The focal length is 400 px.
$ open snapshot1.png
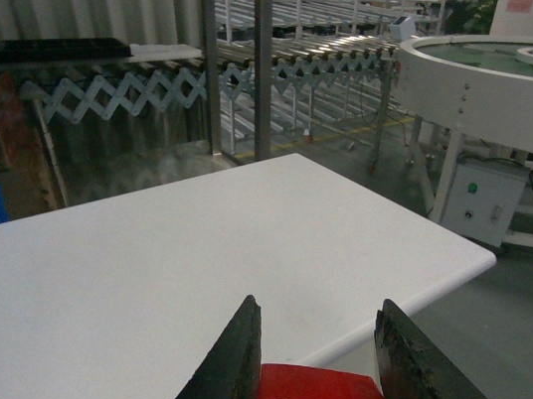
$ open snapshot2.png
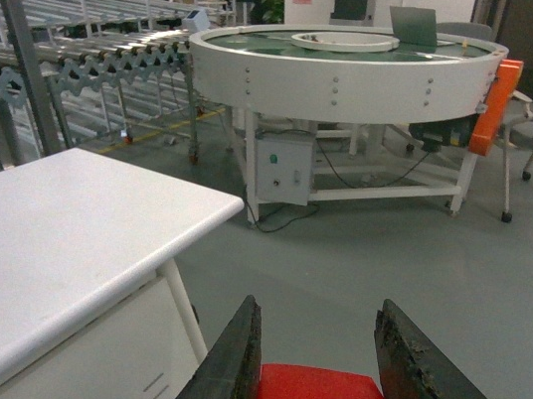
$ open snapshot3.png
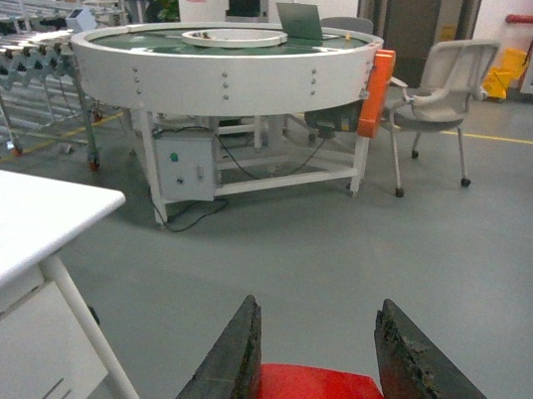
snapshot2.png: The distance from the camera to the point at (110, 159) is 34.5 in.
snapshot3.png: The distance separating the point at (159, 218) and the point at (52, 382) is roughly 51.9 in.
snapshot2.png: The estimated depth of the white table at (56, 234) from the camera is 24.6 in.
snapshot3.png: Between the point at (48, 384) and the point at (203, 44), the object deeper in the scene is the point at (203, 44).
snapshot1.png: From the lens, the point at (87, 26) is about 81.5 in away.
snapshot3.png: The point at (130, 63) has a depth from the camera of 66.6 in.
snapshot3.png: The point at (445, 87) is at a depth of 83.4 in.
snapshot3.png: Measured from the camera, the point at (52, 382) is 29.3 in away.
